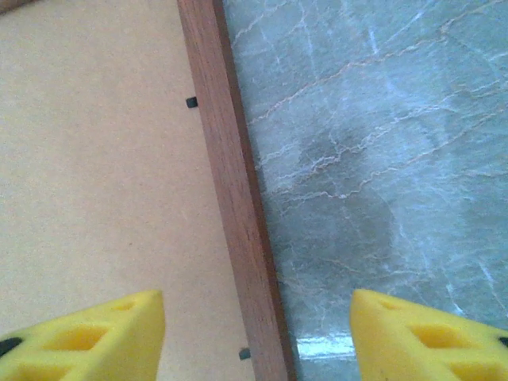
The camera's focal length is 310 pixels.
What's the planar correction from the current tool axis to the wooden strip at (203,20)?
left: 0.9 in; up: 3.1 in

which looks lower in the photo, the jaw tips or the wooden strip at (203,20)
the jaw tips

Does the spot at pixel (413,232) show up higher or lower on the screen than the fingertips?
higher

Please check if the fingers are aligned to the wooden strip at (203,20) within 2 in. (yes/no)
no

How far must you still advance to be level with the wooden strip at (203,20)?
about 3.0 in

